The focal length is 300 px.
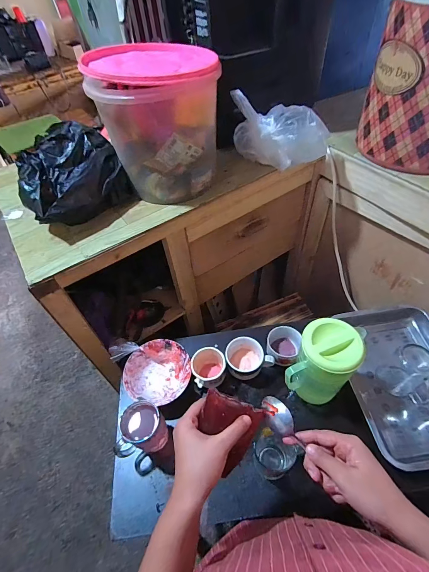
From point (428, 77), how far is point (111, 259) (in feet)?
2.33

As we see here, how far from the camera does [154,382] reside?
719mm

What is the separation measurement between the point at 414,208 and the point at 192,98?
540 mm

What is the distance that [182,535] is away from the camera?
32.4cm

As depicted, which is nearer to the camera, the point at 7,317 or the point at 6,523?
the point at 6,523

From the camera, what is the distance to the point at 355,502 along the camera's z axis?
1.034ft

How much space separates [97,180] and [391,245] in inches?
29.77

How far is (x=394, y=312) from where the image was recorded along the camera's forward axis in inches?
31.58

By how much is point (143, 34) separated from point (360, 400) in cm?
131.9

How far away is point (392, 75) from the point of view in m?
0.61

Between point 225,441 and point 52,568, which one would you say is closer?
point 225,441

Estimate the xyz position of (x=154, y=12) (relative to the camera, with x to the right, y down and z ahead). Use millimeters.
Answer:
(-205, -941, 1027)

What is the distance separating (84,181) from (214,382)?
516 millimetres

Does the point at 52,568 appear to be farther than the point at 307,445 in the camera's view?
Yes

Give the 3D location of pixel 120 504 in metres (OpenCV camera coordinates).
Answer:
(-0.181, 0.420, 0.574)

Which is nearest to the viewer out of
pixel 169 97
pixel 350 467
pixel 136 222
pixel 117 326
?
pixel 350 467

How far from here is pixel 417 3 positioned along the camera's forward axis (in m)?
0.52

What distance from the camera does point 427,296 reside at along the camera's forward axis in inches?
31.33

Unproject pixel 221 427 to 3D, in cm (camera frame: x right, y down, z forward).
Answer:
(0.9, 18.0, 38.0)

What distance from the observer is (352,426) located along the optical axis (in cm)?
61.4

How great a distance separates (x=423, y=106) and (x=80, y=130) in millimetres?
716

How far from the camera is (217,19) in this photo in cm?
64.6

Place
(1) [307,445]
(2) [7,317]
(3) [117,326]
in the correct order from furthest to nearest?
(2) [7,317], (3) [117,326], (1) [307,445]
